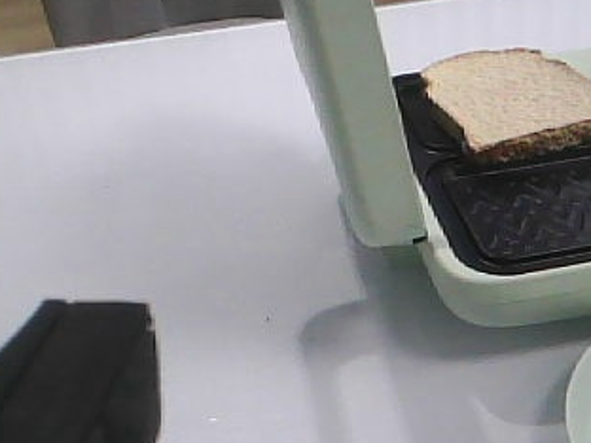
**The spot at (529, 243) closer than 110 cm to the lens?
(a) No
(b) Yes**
(b)

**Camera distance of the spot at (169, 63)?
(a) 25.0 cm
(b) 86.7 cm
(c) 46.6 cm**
(b)

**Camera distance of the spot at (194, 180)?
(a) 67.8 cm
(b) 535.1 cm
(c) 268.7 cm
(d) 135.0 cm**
(a)

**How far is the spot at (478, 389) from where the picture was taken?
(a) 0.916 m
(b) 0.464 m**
(b)

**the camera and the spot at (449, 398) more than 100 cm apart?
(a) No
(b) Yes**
(a)

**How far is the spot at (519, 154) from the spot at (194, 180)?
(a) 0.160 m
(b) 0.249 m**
(b)

